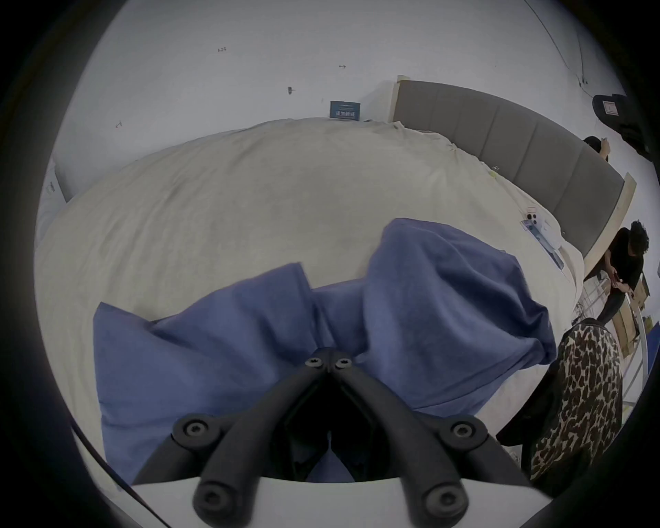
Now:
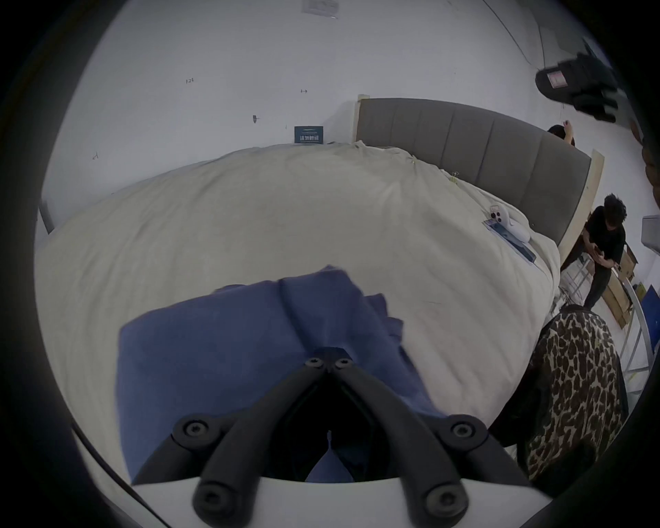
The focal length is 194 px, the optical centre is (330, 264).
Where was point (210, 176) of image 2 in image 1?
[246, 144]
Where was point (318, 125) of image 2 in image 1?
[355, 102]
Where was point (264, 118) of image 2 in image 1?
[299, 91]
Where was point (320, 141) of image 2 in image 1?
[356, 118]
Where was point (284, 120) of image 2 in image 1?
[320, 94]
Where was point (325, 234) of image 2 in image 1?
[379, 213]
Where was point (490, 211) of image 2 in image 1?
[527, 212]
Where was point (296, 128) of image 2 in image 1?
[332, 102]
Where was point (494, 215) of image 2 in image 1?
[530, 216]
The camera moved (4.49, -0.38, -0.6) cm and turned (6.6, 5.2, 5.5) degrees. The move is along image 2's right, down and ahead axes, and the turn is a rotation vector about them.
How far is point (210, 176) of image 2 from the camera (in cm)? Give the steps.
Match in image 1: (246, 144)
Lens distortion: too large to triangulate
Depth ≈ 45.7 cm
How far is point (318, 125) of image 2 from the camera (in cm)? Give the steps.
Match in image 1: (355, 102)
Lens distortion: too large to triangulate
Depth ≈ 95.3 cm
